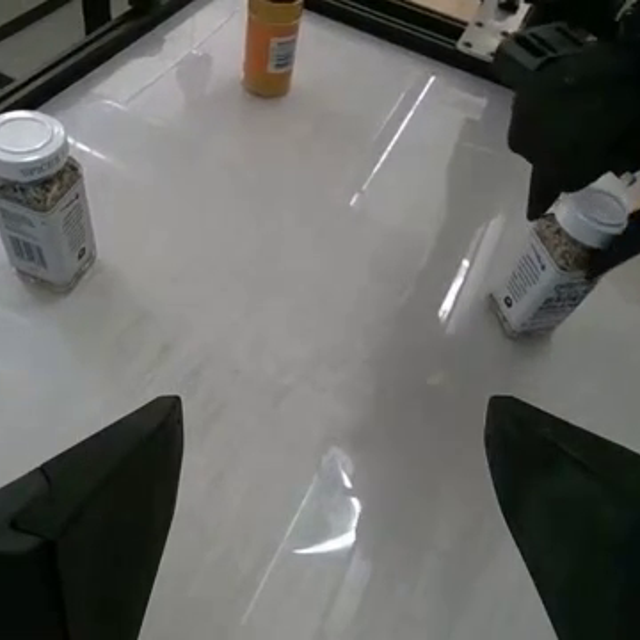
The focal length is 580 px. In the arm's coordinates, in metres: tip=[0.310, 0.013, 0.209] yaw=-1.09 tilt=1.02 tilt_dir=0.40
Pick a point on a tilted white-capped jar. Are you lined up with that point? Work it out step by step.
Tilted white-capped jar: pixel (552, 267)
Where the gripper would land if lowered vertically: (255, 637)
Gap right in the picture ~ 0.170 m
Gap up in the picture ~ 0.192 m
Picture right, in the arm's axes = (cos(yaw), sin(yaw)) = (cos(-1.09), sin(-1.09)) = (0.462, -0.887)
Picture up, in the arm's axes = (-sin(yaw), cos(yaw)) = (0.887, 0.462)
Move = gap right * picture right + gap up * picture up = 0.170 * (0.462, -0.887) + 0.192 * (0.887, 0.462) = (0.249, -0.062) m
Target = tip + move = (0.310, 0.013) + (0.249, -0.062) = (0.559, -0.049) m
Distance to move = sqrt(0.249**2 + (-0.062)**2) = 0.257 m
Lined up (within 0.02 m)? 0.257 >= 0.02, so no
